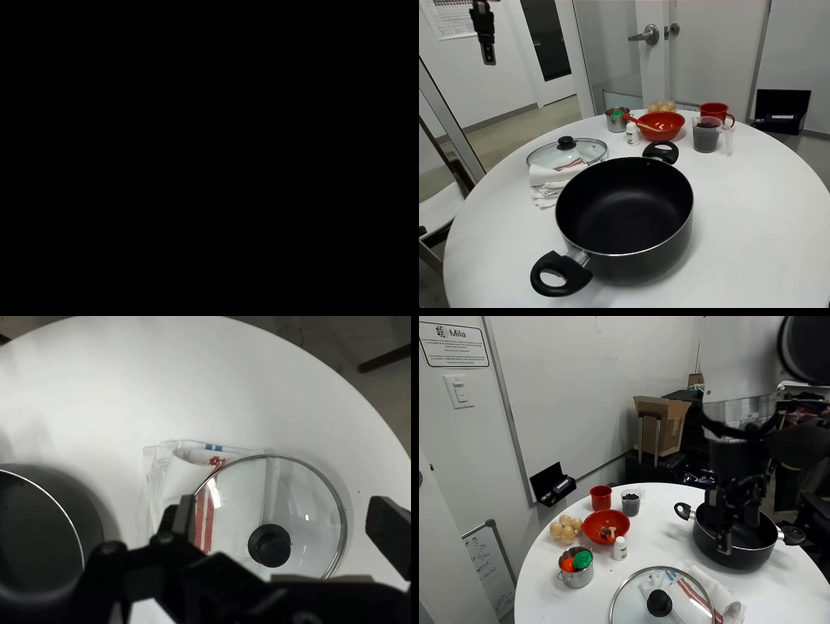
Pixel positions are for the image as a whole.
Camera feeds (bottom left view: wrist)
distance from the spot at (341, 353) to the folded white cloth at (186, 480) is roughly 1.057 m
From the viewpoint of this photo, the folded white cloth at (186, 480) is 0.413 m away.
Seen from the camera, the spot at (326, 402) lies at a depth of 0.455 m.
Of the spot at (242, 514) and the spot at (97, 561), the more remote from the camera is the spot at (242, 514).
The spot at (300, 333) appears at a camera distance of 1.189 m.
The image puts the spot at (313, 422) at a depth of 0.460 m.
